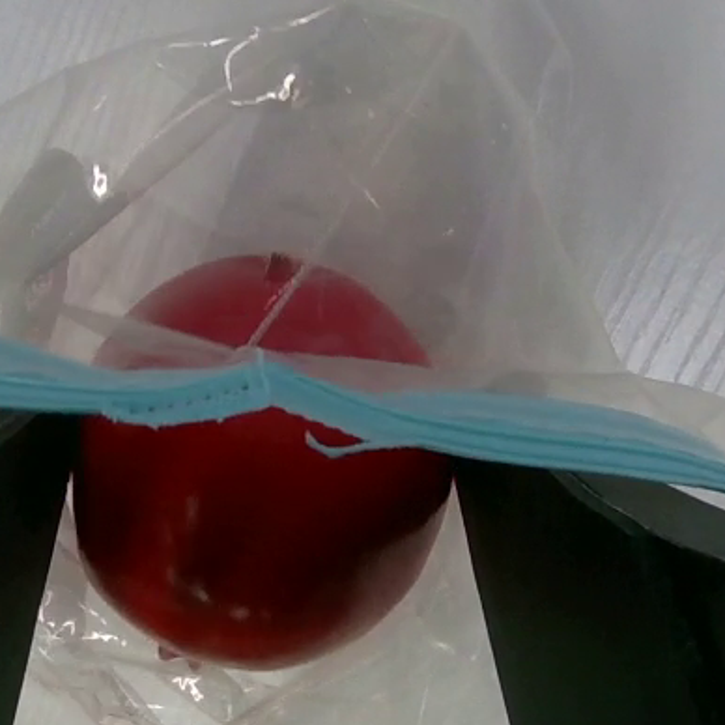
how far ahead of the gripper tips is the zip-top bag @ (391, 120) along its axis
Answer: 2.2 inches.
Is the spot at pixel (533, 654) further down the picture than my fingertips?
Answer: Yes.
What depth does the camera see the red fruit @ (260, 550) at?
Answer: 4.3 inches.
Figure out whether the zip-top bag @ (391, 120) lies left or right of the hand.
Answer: Right.
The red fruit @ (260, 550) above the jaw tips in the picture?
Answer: No.
